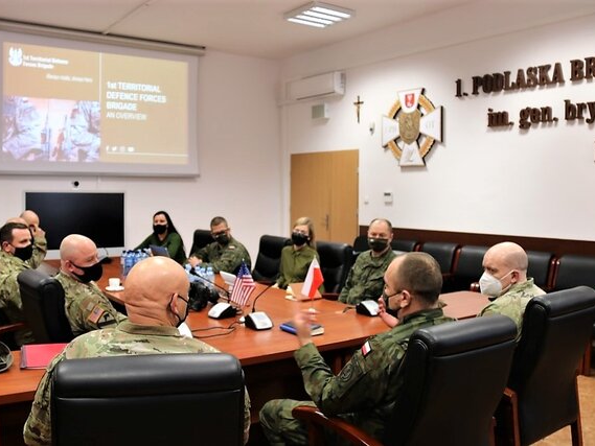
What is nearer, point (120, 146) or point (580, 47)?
point (580, 47)

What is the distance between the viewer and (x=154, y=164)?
7.79 meters

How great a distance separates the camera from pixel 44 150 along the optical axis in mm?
7041

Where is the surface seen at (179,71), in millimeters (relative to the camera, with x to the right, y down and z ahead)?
(-1591, -2041, 7946)

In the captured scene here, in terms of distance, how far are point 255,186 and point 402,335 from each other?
6918 mm

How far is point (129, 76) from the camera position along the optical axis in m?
7.57

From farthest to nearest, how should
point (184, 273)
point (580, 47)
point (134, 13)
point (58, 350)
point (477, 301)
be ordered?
point (134, 13) → point (580, 47) → point (477, 301) → point (58, 350) → point (184, 273)

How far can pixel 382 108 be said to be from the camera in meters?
7.13

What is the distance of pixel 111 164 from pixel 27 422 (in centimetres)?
606

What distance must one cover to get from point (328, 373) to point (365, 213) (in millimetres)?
5286

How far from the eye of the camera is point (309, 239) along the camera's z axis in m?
5.07

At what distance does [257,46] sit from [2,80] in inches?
126

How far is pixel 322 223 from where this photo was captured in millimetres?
8090

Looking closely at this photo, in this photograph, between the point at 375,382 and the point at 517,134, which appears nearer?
the point at 375,382

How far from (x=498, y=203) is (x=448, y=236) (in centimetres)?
69

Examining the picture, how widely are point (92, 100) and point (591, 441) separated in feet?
21.0

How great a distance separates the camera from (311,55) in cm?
823

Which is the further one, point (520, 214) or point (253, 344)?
point (520, 214)

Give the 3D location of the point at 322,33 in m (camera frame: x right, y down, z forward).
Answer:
(0.31, -2.34, 7.33)

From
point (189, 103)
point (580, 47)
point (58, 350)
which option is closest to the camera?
point (58, 350)

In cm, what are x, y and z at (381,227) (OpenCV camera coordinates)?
(62, 3, 439)

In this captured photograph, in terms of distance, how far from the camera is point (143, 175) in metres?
7.78

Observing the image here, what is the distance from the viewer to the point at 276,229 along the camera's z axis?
9021 mm
